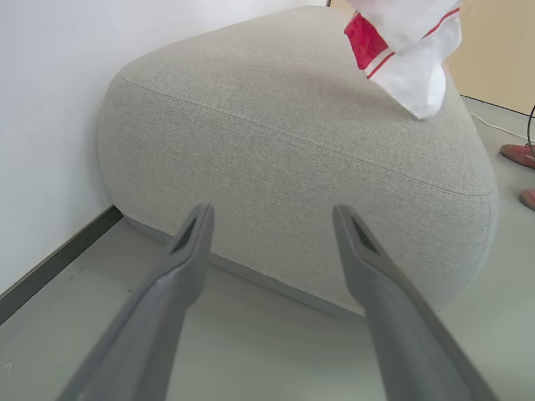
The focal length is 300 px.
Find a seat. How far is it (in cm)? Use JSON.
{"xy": [292, 143], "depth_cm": 34.0}
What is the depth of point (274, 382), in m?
0.425
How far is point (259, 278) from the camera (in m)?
0.474
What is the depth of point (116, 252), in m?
0.544
